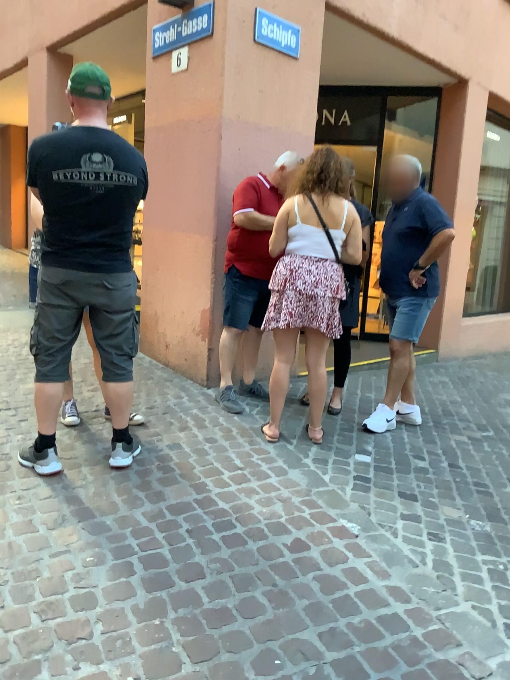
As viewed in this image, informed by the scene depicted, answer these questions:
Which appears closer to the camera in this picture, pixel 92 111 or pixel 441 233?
pixel 92 111

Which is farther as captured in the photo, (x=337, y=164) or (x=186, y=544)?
(x=337, y=164)

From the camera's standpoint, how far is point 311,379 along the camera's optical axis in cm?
330

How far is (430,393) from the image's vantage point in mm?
4500

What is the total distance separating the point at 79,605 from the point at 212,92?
3.15m

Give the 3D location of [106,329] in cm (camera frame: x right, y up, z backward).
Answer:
(-67, 1, -259)

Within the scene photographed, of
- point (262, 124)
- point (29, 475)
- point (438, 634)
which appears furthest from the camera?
point (262, 124)

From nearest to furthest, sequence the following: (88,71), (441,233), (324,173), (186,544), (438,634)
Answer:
(438,634), (186,544), (88,71), (324,173), (441,233)

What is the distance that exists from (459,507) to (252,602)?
120cm

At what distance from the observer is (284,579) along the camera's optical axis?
188 centimetres

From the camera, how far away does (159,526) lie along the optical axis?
215 centimetres

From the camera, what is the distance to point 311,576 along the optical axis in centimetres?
190

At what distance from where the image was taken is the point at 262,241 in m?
3.53

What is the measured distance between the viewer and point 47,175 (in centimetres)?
231

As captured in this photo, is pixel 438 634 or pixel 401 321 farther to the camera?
pixel 401 321

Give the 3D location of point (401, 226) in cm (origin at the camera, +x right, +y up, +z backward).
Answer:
(92, 67, -353)

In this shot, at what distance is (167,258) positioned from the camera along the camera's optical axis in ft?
13.9

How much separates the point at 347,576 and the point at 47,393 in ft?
4.80

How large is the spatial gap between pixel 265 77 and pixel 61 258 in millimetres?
2252

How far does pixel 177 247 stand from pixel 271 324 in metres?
1.34

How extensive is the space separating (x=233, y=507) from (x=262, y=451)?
2.06 feet

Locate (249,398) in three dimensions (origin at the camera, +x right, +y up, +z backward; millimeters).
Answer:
(-28, -435, -3744)

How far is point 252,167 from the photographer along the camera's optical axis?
154 inches
